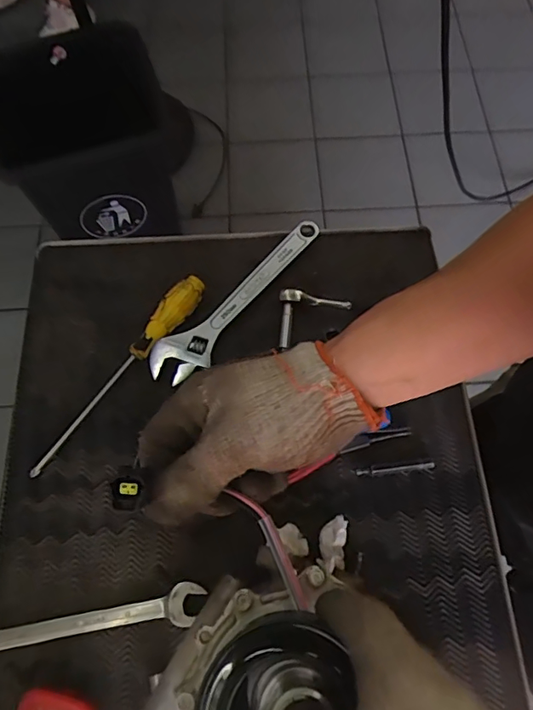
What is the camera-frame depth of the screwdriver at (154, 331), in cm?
50.1
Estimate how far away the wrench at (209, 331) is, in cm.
54.2
